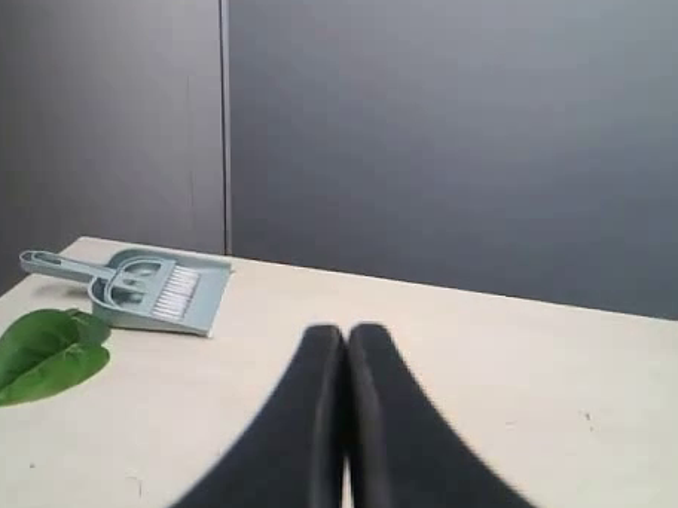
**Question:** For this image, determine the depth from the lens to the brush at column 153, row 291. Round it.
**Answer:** The depth is 66 cm.

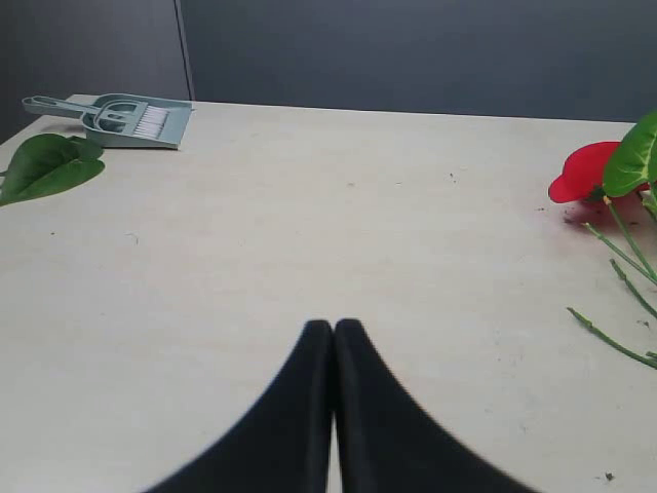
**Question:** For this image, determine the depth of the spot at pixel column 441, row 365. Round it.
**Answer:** The depth is 32 cm.

